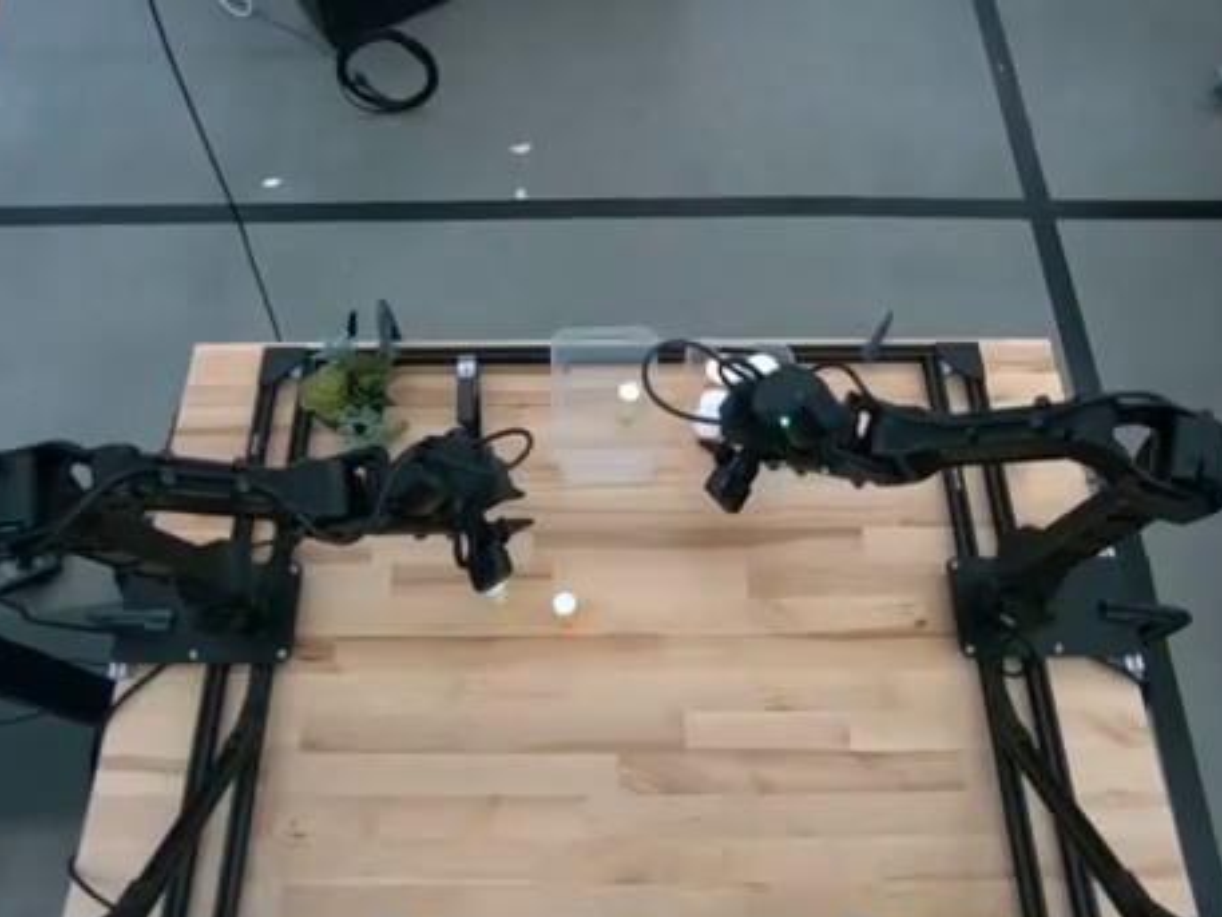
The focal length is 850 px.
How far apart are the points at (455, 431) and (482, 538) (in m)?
0.12
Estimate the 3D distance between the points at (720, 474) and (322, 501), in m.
0.42
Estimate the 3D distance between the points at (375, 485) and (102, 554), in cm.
25.0
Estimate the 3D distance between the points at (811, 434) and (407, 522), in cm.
41.5
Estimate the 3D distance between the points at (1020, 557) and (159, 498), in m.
0.83
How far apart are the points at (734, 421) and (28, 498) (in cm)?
64.4
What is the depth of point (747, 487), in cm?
95.8
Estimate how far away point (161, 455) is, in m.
0.72
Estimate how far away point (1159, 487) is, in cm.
67.3
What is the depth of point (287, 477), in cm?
78.7
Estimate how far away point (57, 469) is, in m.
0.72
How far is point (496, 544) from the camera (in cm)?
90.5
